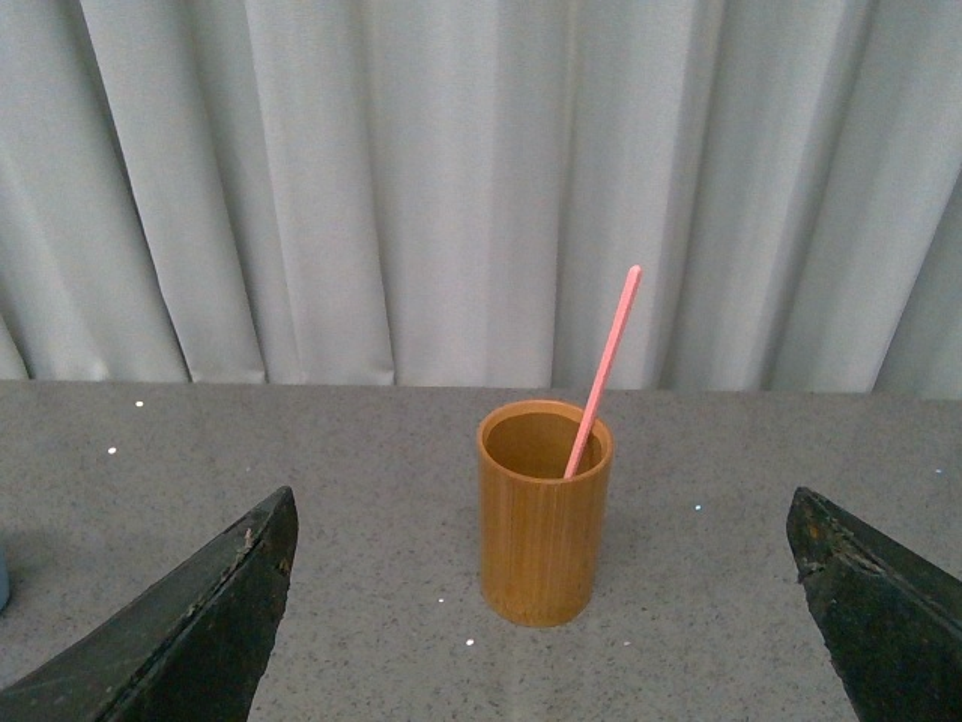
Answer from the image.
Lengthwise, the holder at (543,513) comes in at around 14.9 cm.
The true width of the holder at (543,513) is 7.6 cm.
